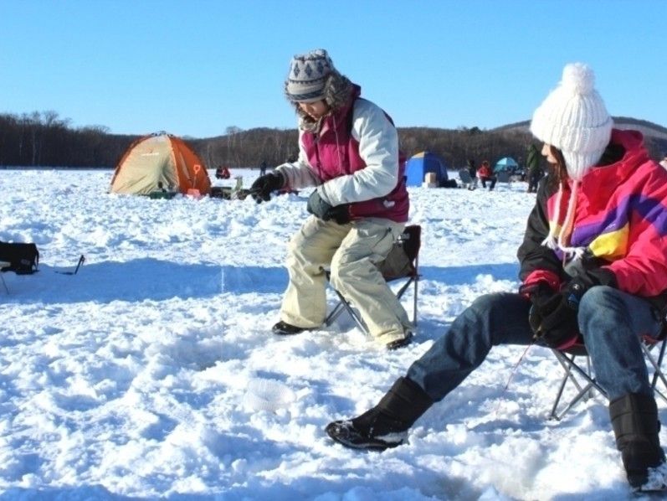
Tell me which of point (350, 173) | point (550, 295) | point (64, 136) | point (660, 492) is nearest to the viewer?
point (660, 492)

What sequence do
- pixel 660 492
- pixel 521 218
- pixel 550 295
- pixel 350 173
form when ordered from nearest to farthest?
pixel 660 492, pixel 550 295, pixel 350 173, pixel 521 218

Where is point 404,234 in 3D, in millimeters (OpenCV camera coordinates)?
(417, -96, 4676)

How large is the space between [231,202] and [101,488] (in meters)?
13.1

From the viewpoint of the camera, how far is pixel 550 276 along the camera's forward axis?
297 centimetres

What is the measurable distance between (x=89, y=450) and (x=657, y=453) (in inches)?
73.6

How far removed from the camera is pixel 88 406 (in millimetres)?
3307

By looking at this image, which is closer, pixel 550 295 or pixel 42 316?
pixel 550 295

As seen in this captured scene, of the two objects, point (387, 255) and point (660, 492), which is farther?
point (387, 255)

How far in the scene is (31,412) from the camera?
3.20 meters

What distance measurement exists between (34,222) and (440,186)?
18.2m

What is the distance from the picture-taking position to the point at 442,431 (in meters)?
3.02

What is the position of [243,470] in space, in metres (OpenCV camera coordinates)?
(-0.30, 0.73, 2.65)

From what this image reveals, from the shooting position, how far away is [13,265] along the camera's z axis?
615cm

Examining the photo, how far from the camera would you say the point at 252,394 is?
3352 mm

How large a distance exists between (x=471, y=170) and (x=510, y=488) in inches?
1188

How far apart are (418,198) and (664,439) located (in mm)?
15650

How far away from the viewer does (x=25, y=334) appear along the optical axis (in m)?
4.56

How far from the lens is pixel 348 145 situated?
14.5ft

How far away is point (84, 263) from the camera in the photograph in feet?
24.7

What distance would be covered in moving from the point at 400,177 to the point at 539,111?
153cm

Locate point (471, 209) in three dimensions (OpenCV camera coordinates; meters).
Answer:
(2.59, -0.76, 14.95)

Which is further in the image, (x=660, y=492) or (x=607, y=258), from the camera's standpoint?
(x=607, y=258)
